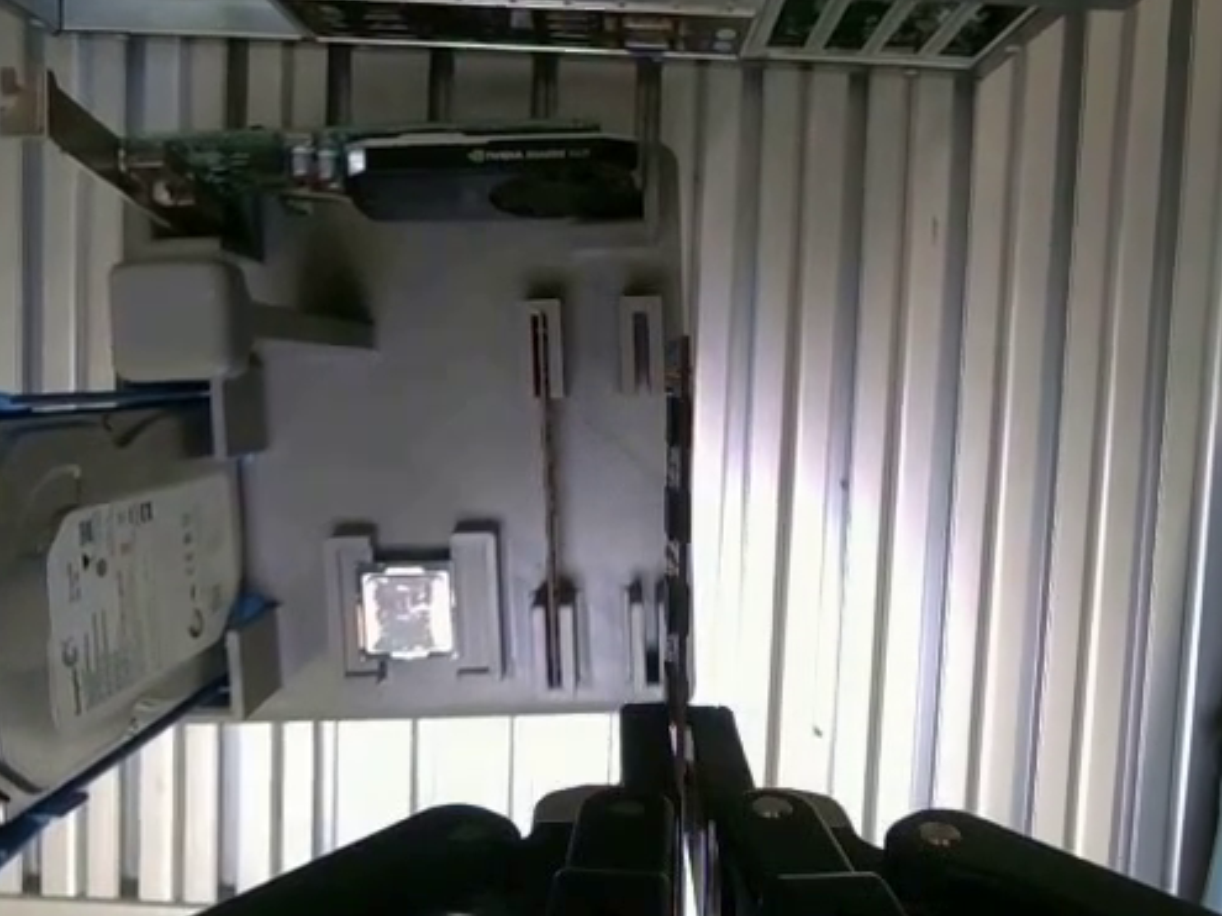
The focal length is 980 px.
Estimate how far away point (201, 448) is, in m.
0.341
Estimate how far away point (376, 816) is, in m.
0.389
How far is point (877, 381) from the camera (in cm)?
37.2
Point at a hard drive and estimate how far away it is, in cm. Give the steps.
Position in the image: (70, 546)
Edge pixels: (60, 414), (70, 782)
Span in pixels = √((70 - 60)² + (782 - 414)²) = 368 px
Actual span ≈ 9.9 cm
Depth = focal length × actual span / span in pixels = 980 × 9.9 / 368 = 26.4 cm
